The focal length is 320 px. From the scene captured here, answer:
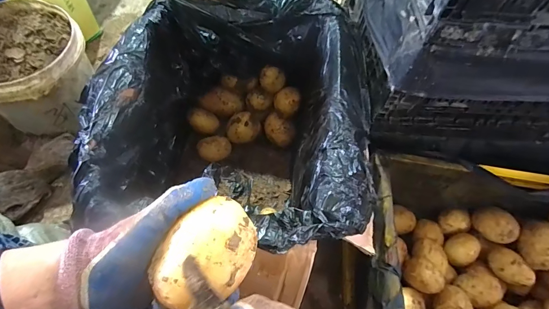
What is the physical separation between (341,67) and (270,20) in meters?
0.202

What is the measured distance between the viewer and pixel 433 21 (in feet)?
1.355

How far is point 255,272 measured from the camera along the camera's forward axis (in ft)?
1.309

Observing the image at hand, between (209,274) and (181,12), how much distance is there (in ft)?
1.829

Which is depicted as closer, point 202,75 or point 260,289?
point 260,289

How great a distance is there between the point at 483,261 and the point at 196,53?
0.758 m

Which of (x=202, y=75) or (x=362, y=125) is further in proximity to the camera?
(x=202, y=75)

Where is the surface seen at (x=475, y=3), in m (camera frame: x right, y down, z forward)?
(0.236, -0.179, 0.392)

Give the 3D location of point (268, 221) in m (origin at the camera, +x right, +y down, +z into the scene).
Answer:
(-0.009, 0.083, 0.398)

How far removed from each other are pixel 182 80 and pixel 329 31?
1.070ft

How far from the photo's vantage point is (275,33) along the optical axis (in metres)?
0.656

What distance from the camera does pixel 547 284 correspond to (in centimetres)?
67.4

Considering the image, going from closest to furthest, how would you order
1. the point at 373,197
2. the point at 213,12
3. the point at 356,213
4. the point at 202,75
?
the point at 356,213 < the point at 373,197 < the point at 213,12 < the point at 202,75

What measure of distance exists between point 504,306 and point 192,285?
65.3 cm

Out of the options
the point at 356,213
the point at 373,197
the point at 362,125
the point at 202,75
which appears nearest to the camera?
the point at 356,213

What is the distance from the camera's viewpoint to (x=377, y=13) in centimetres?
54.4

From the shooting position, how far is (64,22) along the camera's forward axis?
69.5 cm

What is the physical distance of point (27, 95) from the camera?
0.594 meters

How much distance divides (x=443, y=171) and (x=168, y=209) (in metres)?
0.555

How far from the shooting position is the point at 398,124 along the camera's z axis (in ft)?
2.025

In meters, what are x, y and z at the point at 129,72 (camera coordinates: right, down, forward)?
(-0.232, -0.131, 0.488)

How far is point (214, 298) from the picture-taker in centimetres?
23.0
